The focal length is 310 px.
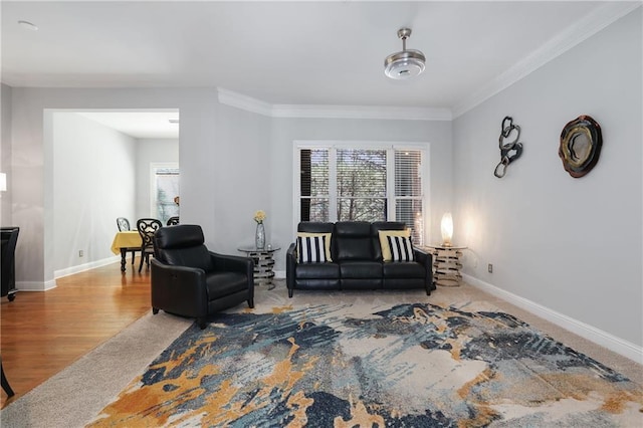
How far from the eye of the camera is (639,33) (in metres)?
2.37

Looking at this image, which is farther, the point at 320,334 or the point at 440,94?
the point at 440,94

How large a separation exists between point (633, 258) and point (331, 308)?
271 cm

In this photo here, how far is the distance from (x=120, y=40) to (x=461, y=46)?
3.50 metres

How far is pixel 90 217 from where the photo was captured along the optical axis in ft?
19.4

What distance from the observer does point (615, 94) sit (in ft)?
8.30

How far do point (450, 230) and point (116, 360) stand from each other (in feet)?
14.5

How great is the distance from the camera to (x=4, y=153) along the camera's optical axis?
13.9ft

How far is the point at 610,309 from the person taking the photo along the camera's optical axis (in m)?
2.58

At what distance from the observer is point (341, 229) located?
4.69 meters

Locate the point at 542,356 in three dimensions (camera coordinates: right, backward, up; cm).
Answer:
(174, -243, -112)

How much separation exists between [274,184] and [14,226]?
359 cm

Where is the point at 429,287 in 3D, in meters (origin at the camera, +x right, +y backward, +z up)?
(1.42, -4.04, -0.97)

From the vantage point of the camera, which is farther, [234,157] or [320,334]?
[234,157]

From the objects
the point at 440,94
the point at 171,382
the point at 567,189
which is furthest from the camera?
the point at 440,94

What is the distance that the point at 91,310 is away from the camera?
353 cm

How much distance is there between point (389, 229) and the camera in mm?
4707

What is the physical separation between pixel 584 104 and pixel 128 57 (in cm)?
467

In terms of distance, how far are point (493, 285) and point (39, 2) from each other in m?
5.60

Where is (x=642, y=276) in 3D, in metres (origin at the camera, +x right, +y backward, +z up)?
(2.45, -2.34, -0.48)

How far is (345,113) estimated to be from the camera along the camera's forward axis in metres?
5.12

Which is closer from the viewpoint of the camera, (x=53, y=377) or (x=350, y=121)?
(x=53, y=377)

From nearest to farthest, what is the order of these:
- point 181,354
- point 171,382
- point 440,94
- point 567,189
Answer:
point 171,382
point 181,354
point 567,189
point 440,94
